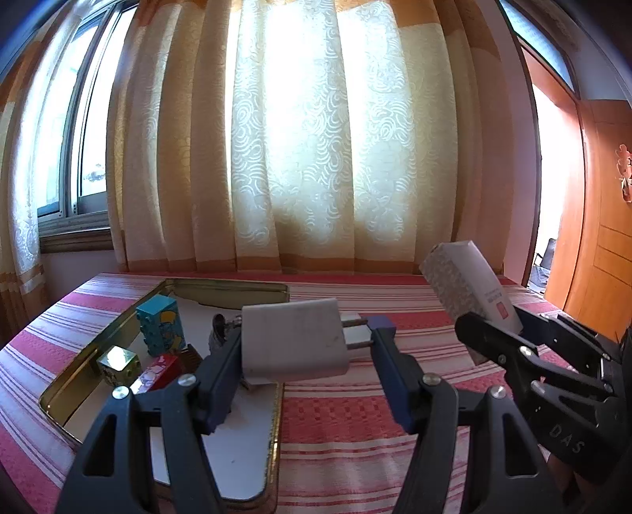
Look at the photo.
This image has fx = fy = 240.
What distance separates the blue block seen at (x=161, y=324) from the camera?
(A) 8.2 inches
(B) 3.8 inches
A

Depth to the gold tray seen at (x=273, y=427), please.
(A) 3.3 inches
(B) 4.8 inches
B

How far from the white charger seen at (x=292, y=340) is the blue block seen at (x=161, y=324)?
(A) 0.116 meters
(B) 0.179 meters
B

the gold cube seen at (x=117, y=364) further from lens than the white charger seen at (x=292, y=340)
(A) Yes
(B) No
A

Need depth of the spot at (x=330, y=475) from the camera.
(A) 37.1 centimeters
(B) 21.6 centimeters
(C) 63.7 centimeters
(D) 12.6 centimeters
D

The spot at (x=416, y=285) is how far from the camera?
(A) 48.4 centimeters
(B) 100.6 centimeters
A

